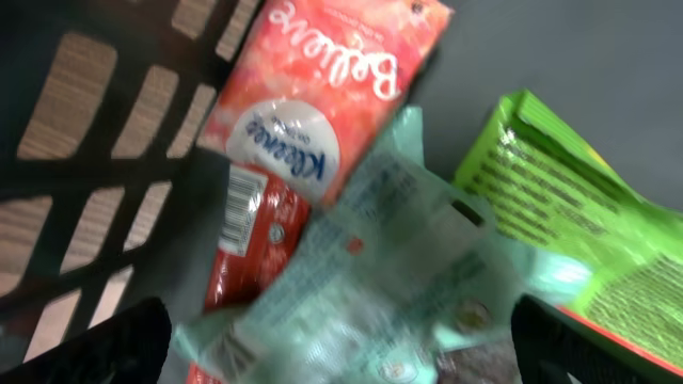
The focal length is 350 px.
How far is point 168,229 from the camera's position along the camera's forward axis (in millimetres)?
131

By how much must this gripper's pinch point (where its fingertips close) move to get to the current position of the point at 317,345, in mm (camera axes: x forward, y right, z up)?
(9, -7, -12)

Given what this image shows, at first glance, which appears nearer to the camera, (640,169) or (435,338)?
(435,338)

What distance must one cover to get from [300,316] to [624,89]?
0.481ft

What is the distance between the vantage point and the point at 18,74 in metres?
0.06

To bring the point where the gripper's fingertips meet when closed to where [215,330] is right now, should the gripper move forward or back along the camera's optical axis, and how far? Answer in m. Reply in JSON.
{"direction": "forward", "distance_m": 0.020}

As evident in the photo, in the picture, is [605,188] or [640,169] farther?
[640,169]

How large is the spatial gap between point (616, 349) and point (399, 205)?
2.23 inches

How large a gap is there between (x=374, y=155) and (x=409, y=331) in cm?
5.3

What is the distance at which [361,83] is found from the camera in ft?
0.32

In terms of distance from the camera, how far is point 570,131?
10.6 cm

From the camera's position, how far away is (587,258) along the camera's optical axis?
0.12 meters

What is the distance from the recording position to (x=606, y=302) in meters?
0.13

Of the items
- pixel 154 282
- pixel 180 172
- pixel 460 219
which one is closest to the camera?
pixel 460 219

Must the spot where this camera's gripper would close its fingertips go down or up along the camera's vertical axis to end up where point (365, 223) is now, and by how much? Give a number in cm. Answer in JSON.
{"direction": "up", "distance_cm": 2.5}

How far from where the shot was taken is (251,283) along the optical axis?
0.14 metres

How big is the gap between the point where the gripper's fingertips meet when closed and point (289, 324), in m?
0.02

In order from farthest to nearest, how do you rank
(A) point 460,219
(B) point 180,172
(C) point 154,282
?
(C) point 154,282, (B) point 180,172, (A) point 460,219

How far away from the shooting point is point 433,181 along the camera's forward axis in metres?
0.10

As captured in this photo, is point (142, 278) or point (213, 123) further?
point (142, 278)

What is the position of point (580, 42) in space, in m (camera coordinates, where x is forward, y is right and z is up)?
(0.129, 0.090, 0.057)

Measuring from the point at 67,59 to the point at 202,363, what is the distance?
9.7cm

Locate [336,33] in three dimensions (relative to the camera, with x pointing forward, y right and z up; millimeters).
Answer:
(97, -2, 45)

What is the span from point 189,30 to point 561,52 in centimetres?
13.0

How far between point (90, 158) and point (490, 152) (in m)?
0.12

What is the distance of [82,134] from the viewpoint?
73 mm

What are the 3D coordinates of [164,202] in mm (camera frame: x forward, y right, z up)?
(120, -62, -3)
